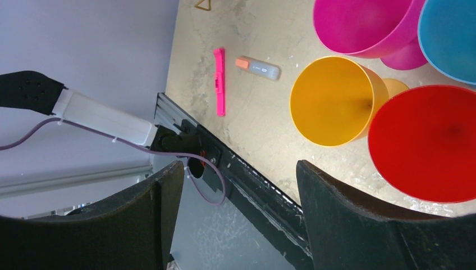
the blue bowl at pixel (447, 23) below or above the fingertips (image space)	above
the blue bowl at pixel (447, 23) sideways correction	15.7 cm right
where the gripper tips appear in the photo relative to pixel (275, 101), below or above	below
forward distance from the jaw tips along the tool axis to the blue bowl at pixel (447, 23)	10.0 cm
